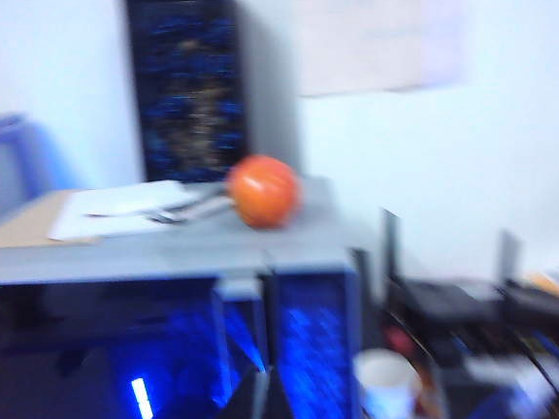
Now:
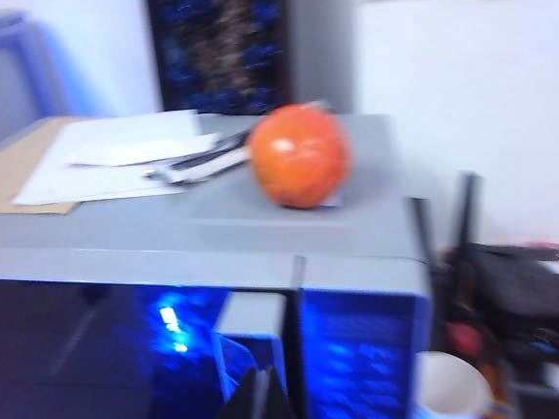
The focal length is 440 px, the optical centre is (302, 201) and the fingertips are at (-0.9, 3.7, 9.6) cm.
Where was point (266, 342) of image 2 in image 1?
[252, 303]
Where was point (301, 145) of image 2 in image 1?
[265, 183]
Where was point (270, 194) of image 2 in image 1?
[245, 222]
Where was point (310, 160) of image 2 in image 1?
[272, 191]
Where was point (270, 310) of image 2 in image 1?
[252, 285]
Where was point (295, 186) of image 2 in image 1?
[262, 210]
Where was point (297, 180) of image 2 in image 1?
[264, 205]
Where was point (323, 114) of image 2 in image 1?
[279, 163]
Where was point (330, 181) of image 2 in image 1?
[287, 206]
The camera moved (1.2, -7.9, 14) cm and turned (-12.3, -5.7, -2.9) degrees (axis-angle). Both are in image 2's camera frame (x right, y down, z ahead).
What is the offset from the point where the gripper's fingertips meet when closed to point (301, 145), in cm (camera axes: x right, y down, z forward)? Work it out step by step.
Match in image 1: (265, 183)
Lens distortion: small
Corrected for the turn = (265, 183) rotated by (12.3, 5.7, 2.9) degrees = (312, 85)
Shift in y = 85 - 145 = -60 px
Pixels from centre = 85 - 201 = -116 px
Depth = (focal length × move down - pixels from centre × move ahead) / shift = (440 × (-7.9) - (-116) × 14) / (-60) = (-3476 - (-1624)) / (-60) = -1852 / (-60) = 30.9 cm
Right of the camera = (x - centre x) × depth / focal length = (301 - 302) × 30.9 / 440 = -0.1 cm
Down from the camera = (y - centre y) × depth / focal length = (145 - 201) × 30.9 / 440 = -3.9 cm
Offset = (right, down, depth) - fingertips = (-0.1, -3.9, 30.9) - (-0.9, 3.7, 9.6) = (0.8, -7.6, 21.3) cm
Between the fingers? no
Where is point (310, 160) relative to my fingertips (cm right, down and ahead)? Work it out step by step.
Match in image 1: (272, 191)
Lens distortion: small
Corrected for the turn = (272, 191) rotated by (12.3, 5.7, 2.9) degrees = (319, 94)
Shift in y = 94 - 160 = -66 px
Pixels from centre = 94 - 201 = -107 px
Depth = (focal length × move down - pixels from centre × move ahead) / shift = (440 × (-7.9) - (-107) × 14) / (-66) = (-3476 - (-1498)) / (-66) = -1978 / (-66) = 30.0 cm
Right of the camera = (x - centre x) × depth / focal length = (310 - 302) × 30.0 / 440 = 0.5 cm
Down from the camera = (y - centre y) × depth / focal length = (160 - 201) × 30.0 / 440 = -2.8 cm
Offset = (right, down, depth) - fingertips = (0.5, -2.8, 30.0) - (-0.9, 3.7, 9.6) = (1.4, -6.5, 20.4) cm
Between the fingers? no
